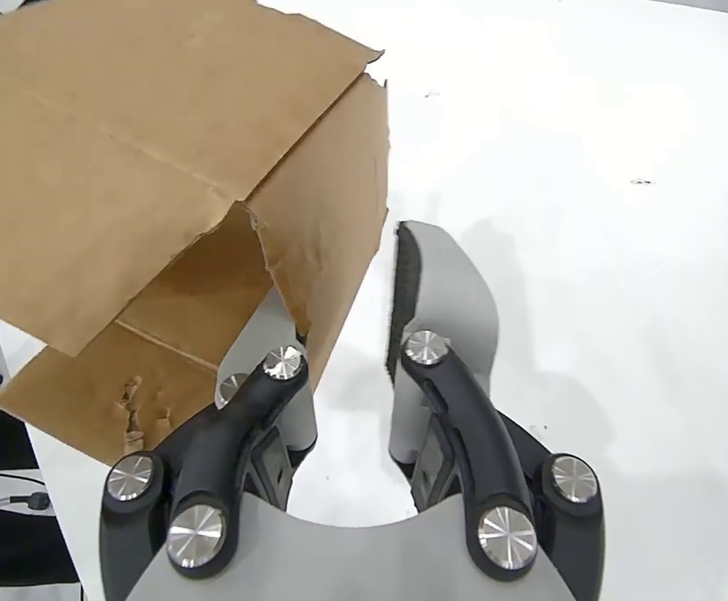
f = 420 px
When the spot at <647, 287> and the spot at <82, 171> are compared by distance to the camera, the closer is the spot at <82, 171>.
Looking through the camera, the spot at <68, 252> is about 7.2 cm away.
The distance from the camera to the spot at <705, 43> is 24.7 cm.
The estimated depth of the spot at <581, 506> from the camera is 6.9 cm.
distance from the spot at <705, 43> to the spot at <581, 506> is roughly 33.3 cm
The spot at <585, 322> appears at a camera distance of 23.2 cm.
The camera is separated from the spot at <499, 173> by 28.6 cm.
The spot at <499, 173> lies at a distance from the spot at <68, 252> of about 26.8 cm.
